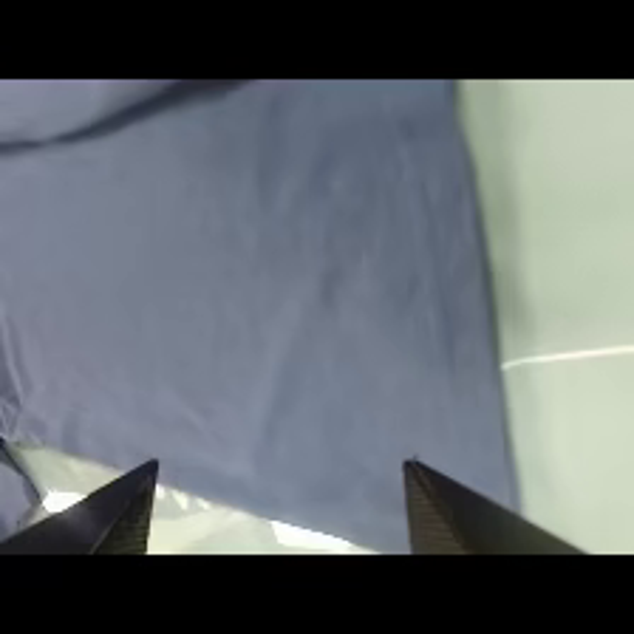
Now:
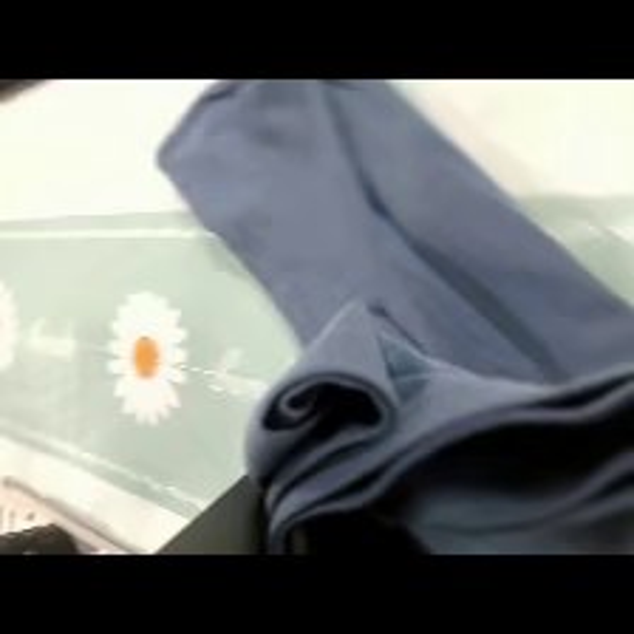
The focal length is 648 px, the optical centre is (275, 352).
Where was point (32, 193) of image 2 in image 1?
out of view
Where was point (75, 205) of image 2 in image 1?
out of view
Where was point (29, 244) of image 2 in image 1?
out of view
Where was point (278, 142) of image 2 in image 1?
out of view
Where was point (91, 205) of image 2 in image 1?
out of view
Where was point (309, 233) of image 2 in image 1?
out of view
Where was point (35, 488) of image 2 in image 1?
out of view
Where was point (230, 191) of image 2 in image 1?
out of view
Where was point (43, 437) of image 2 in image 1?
out of view
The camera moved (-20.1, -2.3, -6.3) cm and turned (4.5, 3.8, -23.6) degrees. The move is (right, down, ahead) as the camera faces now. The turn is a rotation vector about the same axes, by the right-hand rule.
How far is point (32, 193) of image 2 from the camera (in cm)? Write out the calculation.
In image 1: out of view, so can't triangulate
Depth by eye ~ 74.9 cm
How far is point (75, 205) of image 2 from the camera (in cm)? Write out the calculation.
In image 1: out of view, so can't triangulate
Depth by eye ~ 68.9 cm
